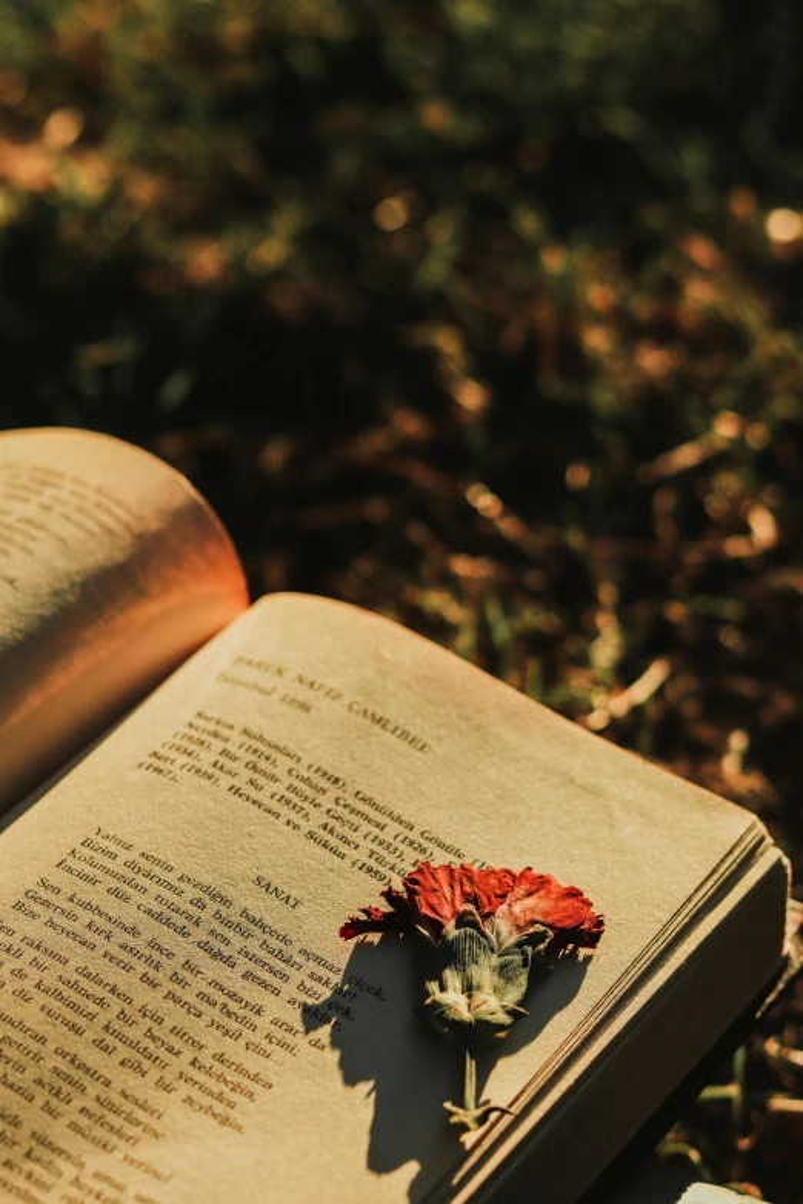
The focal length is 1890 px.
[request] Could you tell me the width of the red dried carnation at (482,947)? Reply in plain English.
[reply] That'd be about 2.0 inches.
